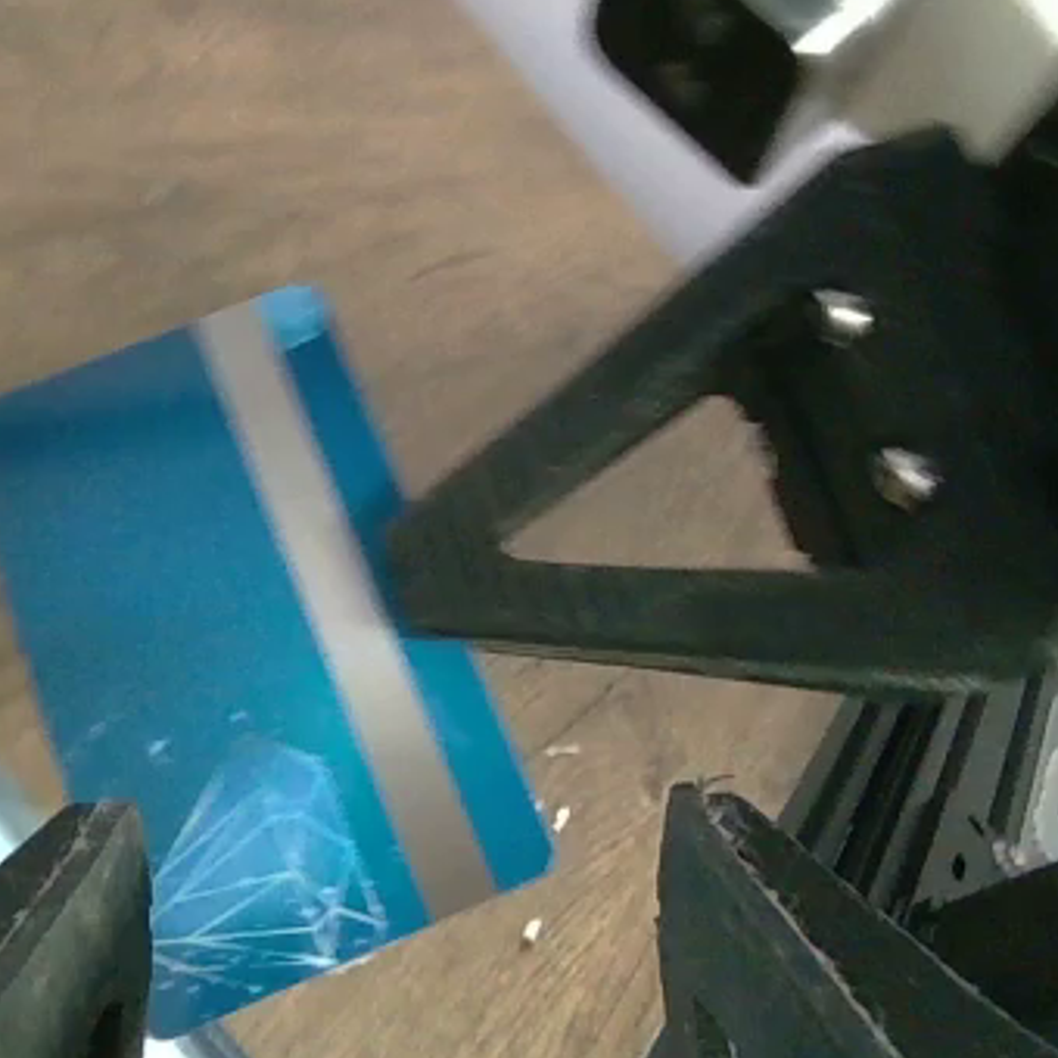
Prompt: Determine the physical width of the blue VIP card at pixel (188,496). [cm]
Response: Looks like 4.5 cm.

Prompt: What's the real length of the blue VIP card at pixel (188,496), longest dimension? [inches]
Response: Approximately 3.3 in.

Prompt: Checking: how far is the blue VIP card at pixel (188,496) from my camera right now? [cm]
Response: Somewhere near 16.3 cm.

